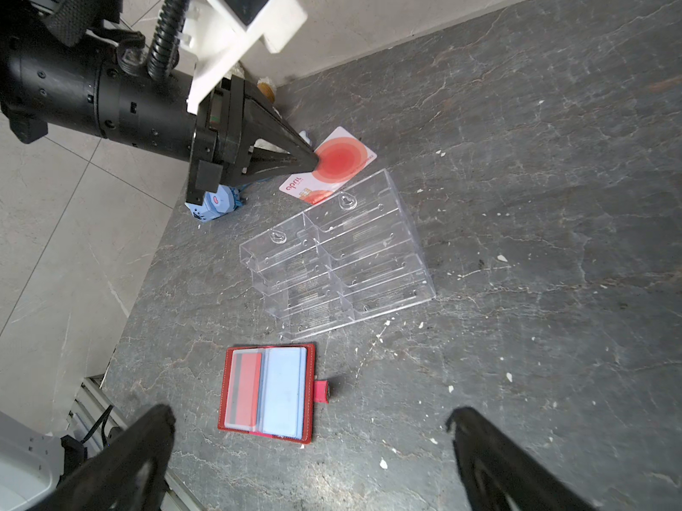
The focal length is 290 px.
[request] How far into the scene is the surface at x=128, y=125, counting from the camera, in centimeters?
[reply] Approx. 17.6 centimeters.
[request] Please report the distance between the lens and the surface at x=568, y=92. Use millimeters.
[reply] Approx. 331 millimeters.
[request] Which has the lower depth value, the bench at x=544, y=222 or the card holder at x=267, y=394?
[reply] The bench.
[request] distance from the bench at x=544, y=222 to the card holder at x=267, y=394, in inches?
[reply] Approx. 14.3 inches.
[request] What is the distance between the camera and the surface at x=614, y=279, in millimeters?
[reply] Approx. 261 millimeters.
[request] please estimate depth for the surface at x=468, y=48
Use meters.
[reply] Approx. 0.414 meters.
